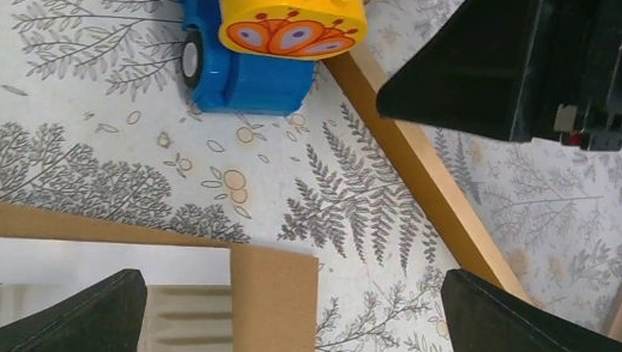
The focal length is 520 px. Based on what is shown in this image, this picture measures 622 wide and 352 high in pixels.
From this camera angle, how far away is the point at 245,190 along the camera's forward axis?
244 millimetres

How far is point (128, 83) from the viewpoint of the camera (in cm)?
22.6

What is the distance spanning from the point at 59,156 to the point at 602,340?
192 millimetres

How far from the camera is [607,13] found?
176 mm

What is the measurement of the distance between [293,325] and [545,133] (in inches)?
5.33

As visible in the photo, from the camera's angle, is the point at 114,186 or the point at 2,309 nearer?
the point at 2,309

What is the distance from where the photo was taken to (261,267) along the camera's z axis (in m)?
0.235

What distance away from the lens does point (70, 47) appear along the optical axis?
0.707ft

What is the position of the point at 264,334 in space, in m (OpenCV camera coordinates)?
(-0.021, 0.071, 0.226)

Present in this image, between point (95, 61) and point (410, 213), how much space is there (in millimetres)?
185

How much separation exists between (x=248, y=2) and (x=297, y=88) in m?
0.058

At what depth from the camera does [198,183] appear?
0.762 feet

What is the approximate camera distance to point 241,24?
19.3cm

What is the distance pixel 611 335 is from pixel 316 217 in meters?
0.273

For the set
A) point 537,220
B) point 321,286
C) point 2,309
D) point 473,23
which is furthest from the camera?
point 537,220

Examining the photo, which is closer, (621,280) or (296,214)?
(296,214)

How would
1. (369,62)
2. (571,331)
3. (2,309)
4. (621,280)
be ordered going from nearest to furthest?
(571,331)
(2,309)
(369,62)
(621,280)

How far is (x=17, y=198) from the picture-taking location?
0.622ft

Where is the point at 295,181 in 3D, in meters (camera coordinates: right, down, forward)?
(-0.008, 0.003, 0.262)

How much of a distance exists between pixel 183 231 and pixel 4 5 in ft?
0.376

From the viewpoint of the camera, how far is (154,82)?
232 millimetres

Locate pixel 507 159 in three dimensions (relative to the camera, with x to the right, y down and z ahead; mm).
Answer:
(139, -11, 368)
